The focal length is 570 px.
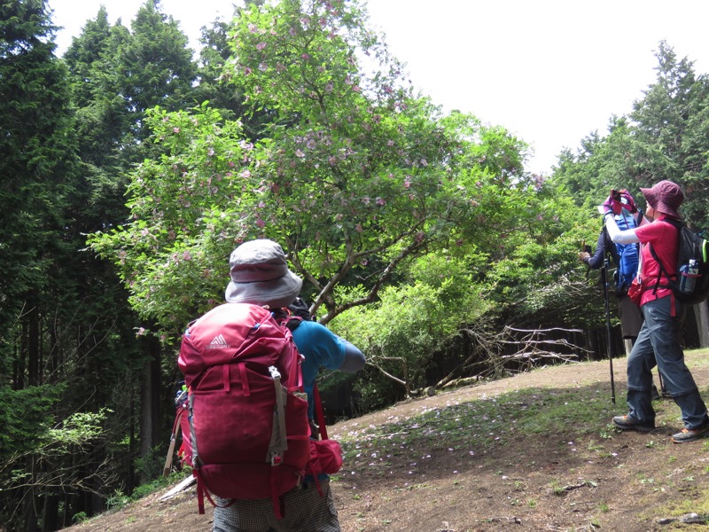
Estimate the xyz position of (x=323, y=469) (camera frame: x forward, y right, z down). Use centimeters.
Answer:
(192, -11, 69)

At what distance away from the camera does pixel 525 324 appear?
19016 millimetres

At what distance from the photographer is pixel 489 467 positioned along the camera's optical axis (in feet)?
15.4

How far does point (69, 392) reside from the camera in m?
15.8

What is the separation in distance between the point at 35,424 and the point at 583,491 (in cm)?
1032

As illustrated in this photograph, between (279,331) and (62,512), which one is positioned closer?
(279,331)

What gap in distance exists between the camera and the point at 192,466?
182cm

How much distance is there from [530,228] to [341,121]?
2.85 m

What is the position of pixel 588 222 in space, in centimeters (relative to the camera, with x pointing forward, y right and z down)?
(2123, 872, -163)

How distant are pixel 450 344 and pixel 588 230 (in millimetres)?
8151

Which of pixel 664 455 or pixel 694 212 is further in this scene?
pixel 694 212

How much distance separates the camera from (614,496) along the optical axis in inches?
135

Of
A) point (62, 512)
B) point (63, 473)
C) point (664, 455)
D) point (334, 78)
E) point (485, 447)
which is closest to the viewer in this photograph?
point (664, 455)

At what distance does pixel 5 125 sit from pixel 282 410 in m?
12.8

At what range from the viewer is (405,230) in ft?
23.9

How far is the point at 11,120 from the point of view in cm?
1193

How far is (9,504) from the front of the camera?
1408 centimetres

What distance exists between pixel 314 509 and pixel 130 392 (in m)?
16.3

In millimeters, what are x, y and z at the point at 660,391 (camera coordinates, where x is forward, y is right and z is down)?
(5754, 3085, 1263)

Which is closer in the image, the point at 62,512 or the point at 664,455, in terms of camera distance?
the point at 664,455

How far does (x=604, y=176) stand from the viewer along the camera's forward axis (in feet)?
86.9

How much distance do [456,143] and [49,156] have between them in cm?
952

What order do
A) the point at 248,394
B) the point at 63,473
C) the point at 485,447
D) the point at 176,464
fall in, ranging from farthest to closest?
the point at 63,473
the point at 176,464
the point at 485,447
the point at 248,394
